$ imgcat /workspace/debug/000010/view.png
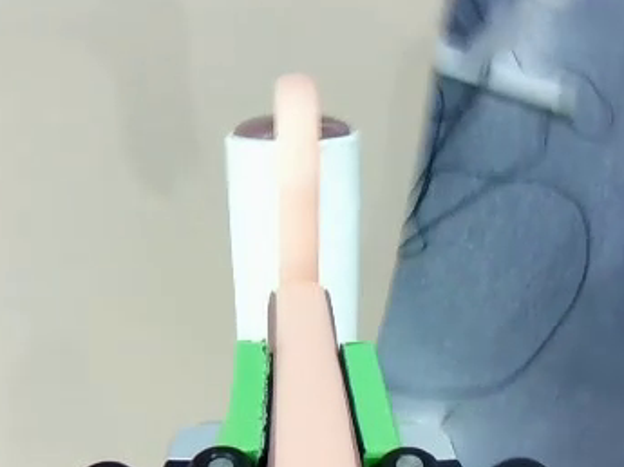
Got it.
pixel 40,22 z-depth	42.6 centimetres
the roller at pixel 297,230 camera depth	18.8 centimetres
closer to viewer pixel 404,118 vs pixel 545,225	pixel 404,118
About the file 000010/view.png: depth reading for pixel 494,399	140.6 centimetres
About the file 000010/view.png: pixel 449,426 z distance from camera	139.9 centimetres
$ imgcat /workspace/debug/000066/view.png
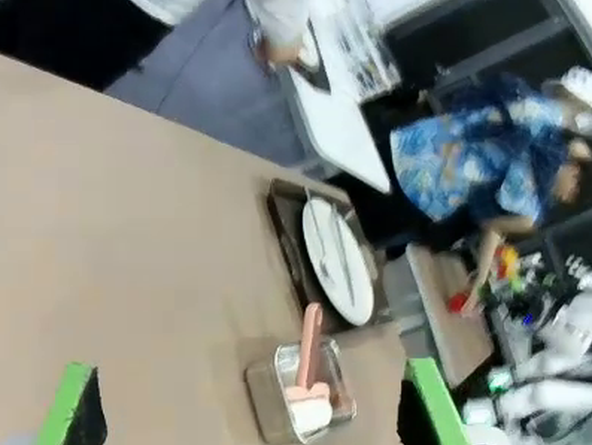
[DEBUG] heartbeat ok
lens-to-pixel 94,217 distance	53.4 centimetres
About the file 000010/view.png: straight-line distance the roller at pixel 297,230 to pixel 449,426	132.1 centimetres
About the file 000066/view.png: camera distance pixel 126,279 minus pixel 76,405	42.1 centimetres
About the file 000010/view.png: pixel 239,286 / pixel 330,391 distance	8.9 centimetres
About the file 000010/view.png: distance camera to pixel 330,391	13.7 centimetres
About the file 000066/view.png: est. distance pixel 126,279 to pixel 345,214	71.9 centimetres
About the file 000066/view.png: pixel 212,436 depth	55.0 centimetres
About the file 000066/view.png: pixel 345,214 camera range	119.6 centimetres
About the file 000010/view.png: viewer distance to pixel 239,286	21.9 centimetres
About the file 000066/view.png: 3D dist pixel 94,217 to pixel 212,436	26.6 centimetres
